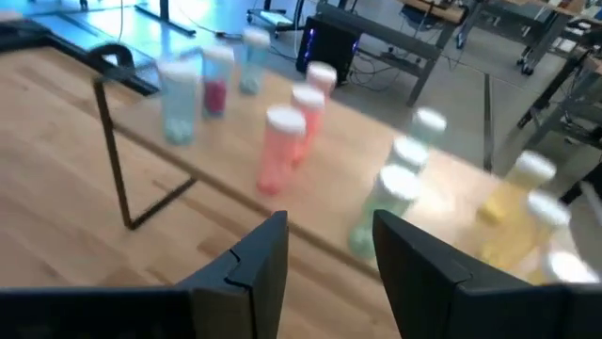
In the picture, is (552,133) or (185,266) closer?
(185,266)

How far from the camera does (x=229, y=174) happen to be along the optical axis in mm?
235

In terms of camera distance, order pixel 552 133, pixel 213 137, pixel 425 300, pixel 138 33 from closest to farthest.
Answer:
pixel 425 300
pixel 213 137
pixel 138 33
pixel 552 133

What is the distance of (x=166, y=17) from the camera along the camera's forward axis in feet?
10.056

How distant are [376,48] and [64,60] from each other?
3091mm

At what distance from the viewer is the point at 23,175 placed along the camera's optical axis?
1.172 feet

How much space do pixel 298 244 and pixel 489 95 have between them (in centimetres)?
414.0

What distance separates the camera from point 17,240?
0.301m

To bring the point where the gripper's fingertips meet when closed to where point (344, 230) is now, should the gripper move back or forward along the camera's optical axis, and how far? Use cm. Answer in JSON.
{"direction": "forward", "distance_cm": 11.2}

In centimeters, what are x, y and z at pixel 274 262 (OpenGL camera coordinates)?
(-0.8, -2.3, -7.6)

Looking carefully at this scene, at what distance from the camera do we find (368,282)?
366 mm

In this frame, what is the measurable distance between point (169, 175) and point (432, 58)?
290.3 centimetres

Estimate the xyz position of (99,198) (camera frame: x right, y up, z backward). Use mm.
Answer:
(-248, -34, -360)

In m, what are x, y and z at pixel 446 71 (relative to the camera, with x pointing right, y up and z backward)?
(1.840, 1.306, -4.005)

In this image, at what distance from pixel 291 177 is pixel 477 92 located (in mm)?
4110

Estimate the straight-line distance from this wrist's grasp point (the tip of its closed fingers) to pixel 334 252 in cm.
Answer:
10.8

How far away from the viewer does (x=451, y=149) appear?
2499 millimetres

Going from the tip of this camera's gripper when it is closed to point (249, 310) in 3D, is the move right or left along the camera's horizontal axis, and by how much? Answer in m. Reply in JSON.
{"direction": "left", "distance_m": 0.021}

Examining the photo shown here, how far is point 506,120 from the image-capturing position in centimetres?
325.2

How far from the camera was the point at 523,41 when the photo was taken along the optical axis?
14.969ft

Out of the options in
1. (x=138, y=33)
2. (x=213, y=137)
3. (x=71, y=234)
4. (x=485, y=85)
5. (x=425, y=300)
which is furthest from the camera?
(x=485, y=85)

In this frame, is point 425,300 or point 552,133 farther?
point 552,133

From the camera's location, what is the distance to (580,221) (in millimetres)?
2189

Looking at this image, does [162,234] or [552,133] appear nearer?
[162,234]

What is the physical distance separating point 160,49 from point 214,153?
285.3cm

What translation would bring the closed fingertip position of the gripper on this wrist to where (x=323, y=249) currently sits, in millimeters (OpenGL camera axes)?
(1, -37, -104)

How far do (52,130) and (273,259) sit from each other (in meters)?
0.498
